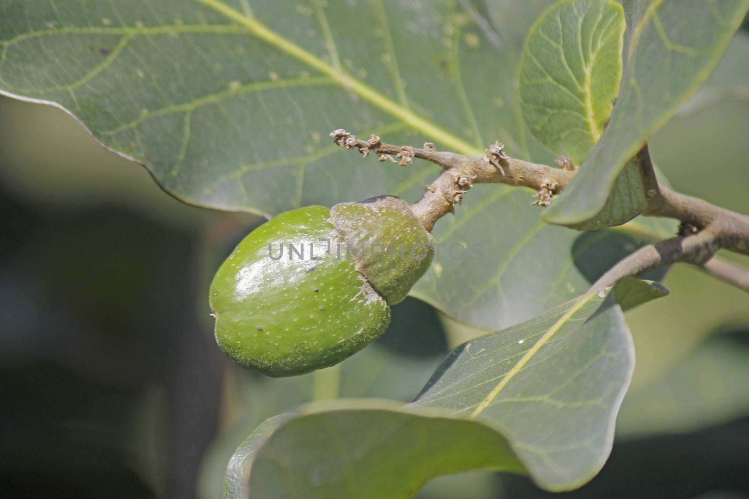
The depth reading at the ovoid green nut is 0.11 metres.
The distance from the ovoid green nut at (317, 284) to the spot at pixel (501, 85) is 0.06 metres.
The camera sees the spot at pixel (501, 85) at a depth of 0.16 metres.
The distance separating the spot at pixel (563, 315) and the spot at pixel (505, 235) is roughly 0.03 metres.
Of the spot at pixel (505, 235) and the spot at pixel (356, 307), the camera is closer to the spot at pixel (356, 307).
